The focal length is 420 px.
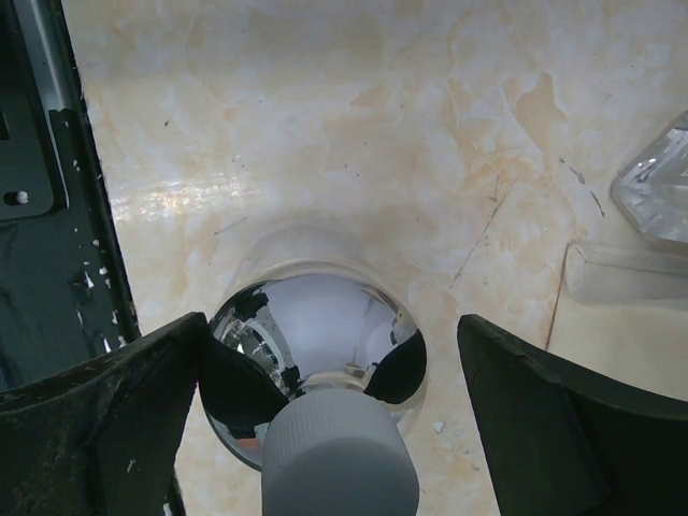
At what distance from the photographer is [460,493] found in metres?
0.282

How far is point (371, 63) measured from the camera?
0.733 feet

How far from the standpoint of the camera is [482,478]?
0.283 meters

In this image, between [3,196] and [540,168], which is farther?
[540,168]

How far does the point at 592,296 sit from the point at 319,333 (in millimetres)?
222

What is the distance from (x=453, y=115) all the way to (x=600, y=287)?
0.146 m

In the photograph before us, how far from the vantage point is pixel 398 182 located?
9.34 inches

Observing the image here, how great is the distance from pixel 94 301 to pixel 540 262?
258mm

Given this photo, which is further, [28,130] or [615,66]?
[615,66]

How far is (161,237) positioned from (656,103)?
0.977 feet

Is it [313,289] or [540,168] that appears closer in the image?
[313,289]

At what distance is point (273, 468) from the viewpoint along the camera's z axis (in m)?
0.082

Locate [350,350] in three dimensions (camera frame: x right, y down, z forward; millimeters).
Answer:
(2, 25, 119)

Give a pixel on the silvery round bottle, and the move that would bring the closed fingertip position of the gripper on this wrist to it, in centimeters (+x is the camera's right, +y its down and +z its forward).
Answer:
(313, 328), offset (-0.5, -0.1, -2.9)

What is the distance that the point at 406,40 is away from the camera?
22.4 centimetres

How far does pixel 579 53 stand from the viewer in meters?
0.238

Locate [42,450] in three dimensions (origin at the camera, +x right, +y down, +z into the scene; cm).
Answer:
(-4.8, 3.0, 6.6)

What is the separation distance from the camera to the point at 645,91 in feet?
0.813
